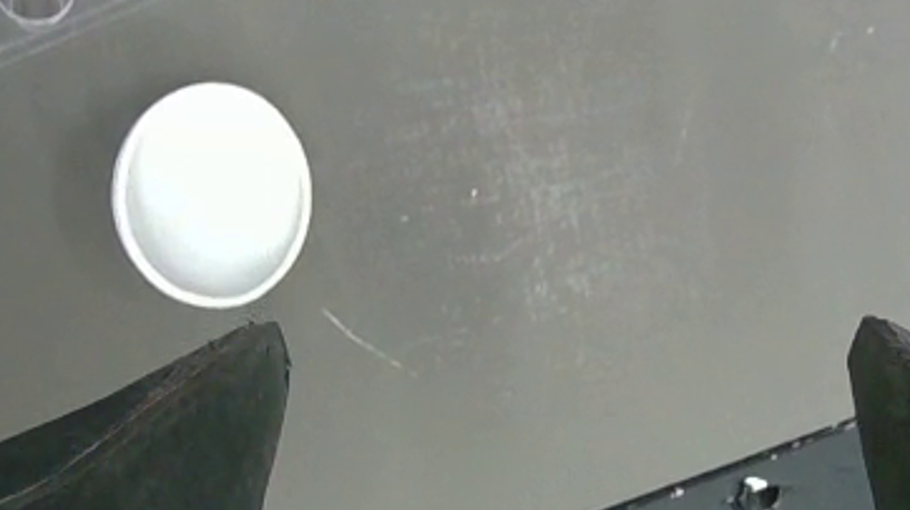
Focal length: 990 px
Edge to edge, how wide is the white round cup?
~4.8 centimeters.
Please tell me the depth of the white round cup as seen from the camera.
~23.0 centimeters.
